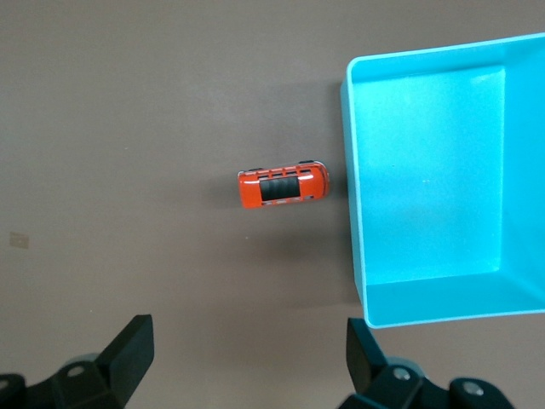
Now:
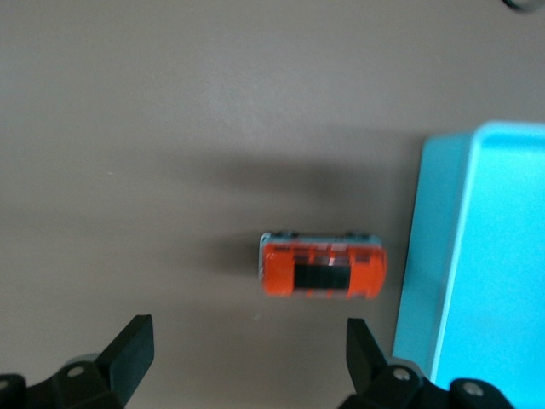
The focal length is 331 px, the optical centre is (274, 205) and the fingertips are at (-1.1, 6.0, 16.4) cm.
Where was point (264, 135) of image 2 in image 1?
[227, 102]
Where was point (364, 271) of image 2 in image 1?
[308, 180]
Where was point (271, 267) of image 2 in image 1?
[244, 188]
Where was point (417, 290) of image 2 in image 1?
[351, 194]
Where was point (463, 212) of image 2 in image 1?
[353, 128]
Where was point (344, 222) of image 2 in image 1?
[295, 155]
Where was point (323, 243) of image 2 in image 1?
[279, 168]
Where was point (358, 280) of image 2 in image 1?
[306, 188]
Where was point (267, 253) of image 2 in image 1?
[240, 180]
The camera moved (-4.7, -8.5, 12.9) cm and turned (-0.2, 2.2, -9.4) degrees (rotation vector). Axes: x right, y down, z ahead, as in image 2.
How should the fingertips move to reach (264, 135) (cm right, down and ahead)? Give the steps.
Match in image 1: (227, 102)
Lens distortion: small
Without the rotation = (227, 102) rotated by (0.2, -2.2, 9.4) degrees = (232, 93)
Shift in y = 93 - 135 = -42 px
Pixels from centre = 93 - 205 = -112 px
Depth = (focal length * move down - pixels from centre * move ahead) / shift = (331 * (-8.5) - (-112) * 12.9) / (-42) = (-2813.5 - (-1444.8)) / (-42) = -1368.7 / (-42) = 32.6 cm
Right of the camera = (x - centre x) * depth / focal length = (264 - 274) * 32.6 / 331 = -1.0 cm
Down from the camera = (y - centre y) * depth / focal length = (135 - 205) * 32.6 / 331 = -6.9 cm
From the fingertips = (right, down, depth) - fingertips = (-1.0, -6.9, 32.6) - (-1.1, 6.0, 16.4) = (0.1, -12.9, 16.2) cm
Would the fingertips close on that exact spot? no
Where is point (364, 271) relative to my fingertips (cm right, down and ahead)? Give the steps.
Match in image 1: (308, 180)
Lens distortion: small
Without the rotation = (308, 180) rotated by (0.2, -2.2, 9.4) degrees = (299, 184)
Shift in y = 184 - 271 = -87 px
Pixels from centre = 184 - 205 = -21 px
Depth = (focal length * move down - pixels from centre * move ahead) / shift = (331 * (-8.5) - (-21) * 12.9) / (-87) = (-2813.5 - (-270.9)) / (-87) = -2542.6 / (-87) = 29.2 cm
Right of the camera = (x - centre x) * depth / focal length = (364 - 274) * 29.2 / 331 = 7.9 cm
Down from the camera = (y - centre y) * depth / focal length = (271 - 205) * 29.2 / 331 = 5.8 cm
From the fingertips = (right, down, depth) - fingertips = (7.9, 5.8, 29.2) - (-1.1, 6.0, 16.4) = (9.0, -0.2, 12.8) cm
Would the fingertips close on that exact spot? no
